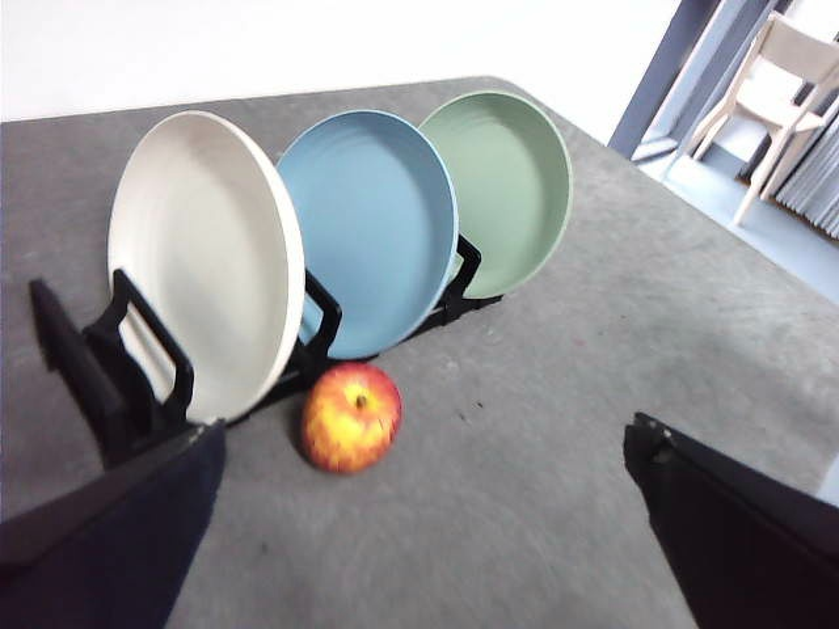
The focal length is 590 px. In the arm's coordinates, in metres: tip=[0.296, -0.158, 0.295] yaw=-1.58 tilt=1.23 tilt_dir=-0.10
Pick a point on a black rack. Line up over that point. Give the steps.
Black rack: at (106, 380)
Where the gripper would land: below the image
Offset right in the image ≈ -0.151 m
Offset up in the image ≈ 0.170 m
Image right, in the arm's axes = (cos(yaw), sin(yaw)) = (cos(-1.58), sin(-1.58)) = (-0.009, -1.000)
Image up, in the arm's axes = (-sin(yaw), cos(yaw)) = (1.000, -0.009)
Move = offset right · image right + offset up · image up = -0.151 · (-0.009, -1.000) + 0.170 · (1.000, -0.009) = (0.171, 0.149) m
New position = tip + move = (0.296, -0.158) + (0.171, 0.149) = (0.467, -0.009) m
Length of the move = √(0.171² + 0.149²) = 0.227 m
Lined up before moving (within 0.02 m)? 0.227 ≥ 0.02, so no
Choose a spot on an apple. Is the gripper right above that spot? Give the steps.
Apple: at (354, 405)
Where the gripper would land: below the image
Offset right in the image ≈ 0.002 m
Offset up in the image ≈ 0.193 m
Image right, in the arm's axes = (cos(yaw), sin(yaw)) = (cos(-1.58), sin(-1.58)) = (-0.009, -1.000)
Image up, in the arm's axes = (-sin(yaw), cos(yaw)) = (1.000, -0.009)
Move = offset right · image right + offset up · image up = 0.002 · (-0.009, -1.000) + 0.193 · (1.000, -0.009) = (0.193, -0.004) m
New position = tip + move = (0.296, -0.158) + (0.193, -0.004) = (0.489, -0.162) m
Length of the move = √(0.193² + (-0.004)²) = 0.193 m
Lined up (within 0.02 m)? 0.193 ≥ 0.02, so no
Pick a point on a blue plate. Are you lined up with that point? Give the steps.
Blue plate: at (369, 184)
Where the gripper would land: below the image
Offset right in the image ≈ -0.015 m
Offset up in the image ≈ 0.372 m
Image right, in the arm's axes = (cos(yaw), sin(yaw)) = (cos(-1.58), sin(-1.58)) = (-0.009, -1.000)
Image up, in the arm's axes = (-sin(yaw), cos(yaw)) = (1.000, -0.009)
Move = offset right · image right + offset up · image up = -0.015 · (-0.009, -1.000) + 0.372 · (1.000, -0.009) = (0.372, 0.012) m
New position = tip + move = (0.296, -0.158) + (0.372, 0.012) = (0.668, -0.146) m
Length of the move = √(0.372² + 0.012²) = 0.372 m
Lined up (within 0.02 m)? 0.372 ≥ 0.02, so no
